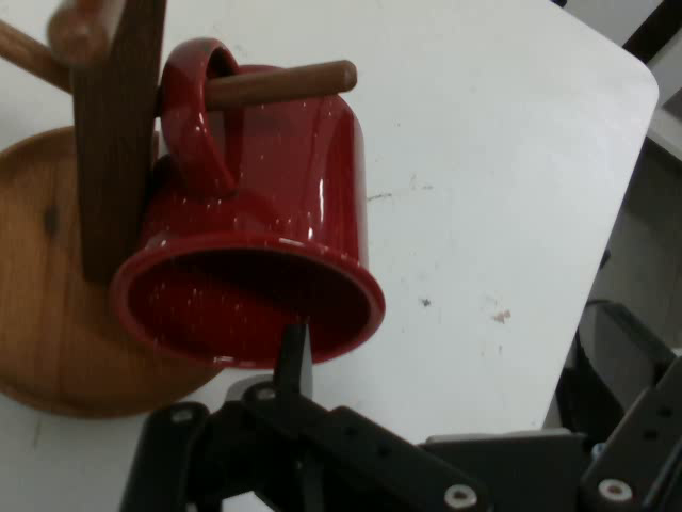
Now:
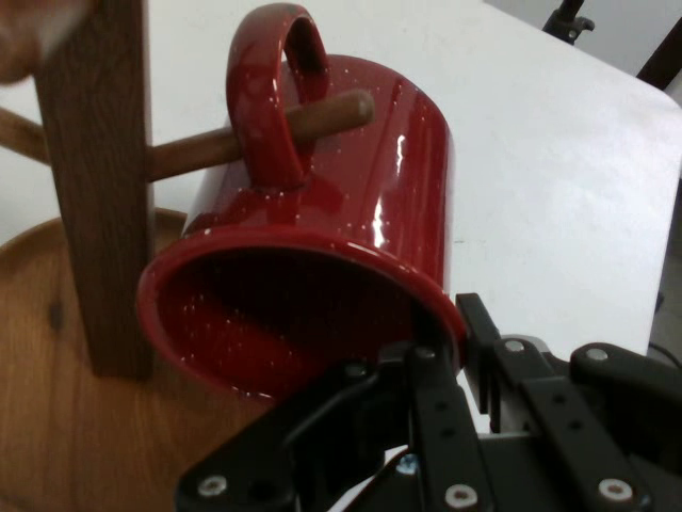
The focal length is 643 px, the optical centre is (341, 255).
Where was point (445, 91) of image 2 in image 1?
[435, 39]
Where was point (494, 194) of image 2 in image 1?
[468, 146]
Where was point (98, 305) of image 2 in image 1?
[96, 218]
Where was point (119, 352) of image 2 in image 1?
[110, 260]
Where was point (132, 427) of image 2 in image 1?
[117, 327]
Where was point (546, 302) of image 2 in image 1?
[501, 252]
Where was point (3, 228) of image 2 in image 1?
[2, 133]
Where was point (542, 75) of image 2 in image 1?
[530, 32]
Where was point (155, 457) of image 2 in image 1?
[136, 355]
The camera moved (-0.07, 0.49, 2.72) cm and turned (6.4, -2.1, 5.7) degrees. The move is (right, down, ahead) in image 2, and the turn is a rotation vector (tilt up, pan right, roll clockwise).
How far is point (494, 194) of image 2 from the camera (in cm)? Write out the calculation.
Match in image 1: (468, 146)
Lens distortion: small
Corrected for the turn = (468, 146) rotated by (-6.4, 2.1, -5.7) degrees = (483, 205)
Disparity in x = 483 - 494 = -11 px
Pixels from centre = 483 - 341 = 142 px
Depth = (focal length * move right - pixels from centre * move ahead) / disparity = (643 * (-0.07) - 142 * 2.72) / (-11) = (-45.01 - 386.24) / (-11) = -431.25 / (-11) = 39.2 cm
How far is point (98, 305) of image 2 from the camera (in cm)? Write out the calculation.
Match in image 1: (96, 218)
Lens distortion: small
Corrected for the turn = (96, 218) rotated by (-6.4, 2.1, -5.7) degrees = (123, 313)
Disparity in x = 123 - 98 = 25 px
Pixels from centre = 123 - 341 = -218 px
Depth = (focal length * move right - pixels from centre * move ahead) / disparity = (643 * (-0.07) - (-218) * 2.72) / 25 = (-45.01 - (-592.96)) / 25 = 547.95 / 25 = 21.9 cm
